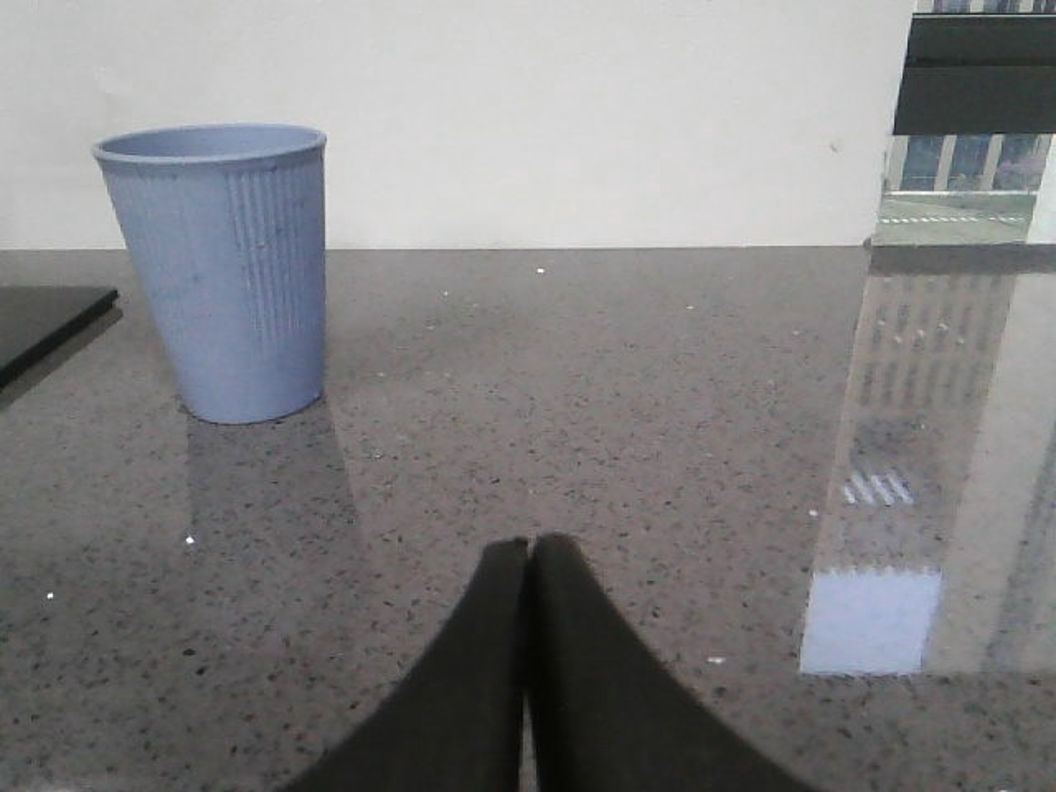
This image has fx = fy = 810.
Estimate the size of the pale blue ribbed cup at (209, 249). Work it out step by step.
Actual size ≈ 12.4 cm
Edge pixels: (209, 126), (209, 421)
Size in the image = 421 - 126 = 295 px
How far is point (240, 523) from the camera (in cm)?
26.7
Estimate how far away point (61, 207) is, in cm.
55.6
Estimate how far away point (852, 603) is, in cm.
23.2
